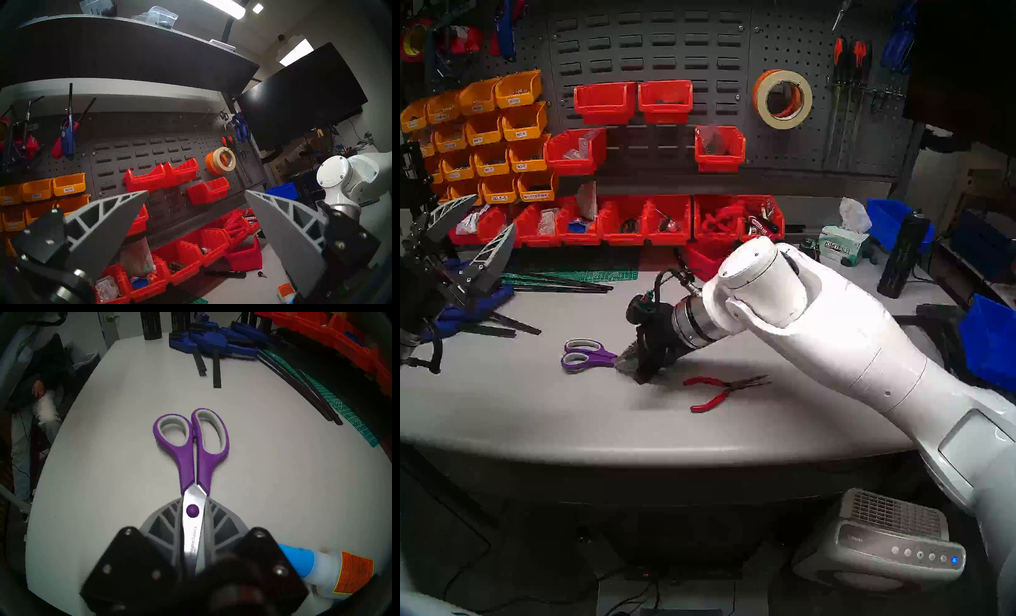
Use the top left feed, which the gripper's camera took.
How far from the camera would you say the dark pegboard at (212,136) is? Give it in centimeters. 85.8 cm
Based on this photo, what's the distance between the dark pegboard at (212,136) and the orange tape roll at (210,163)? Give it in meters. 0.215 m
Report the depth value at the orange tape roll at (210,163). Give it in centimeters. 70.4 cm
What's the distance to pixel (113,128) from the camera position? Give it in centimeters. 58.8 cm
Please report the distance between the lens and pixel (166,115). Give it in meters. 0.755 m
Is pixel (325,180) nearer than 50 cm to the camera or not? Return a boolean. true
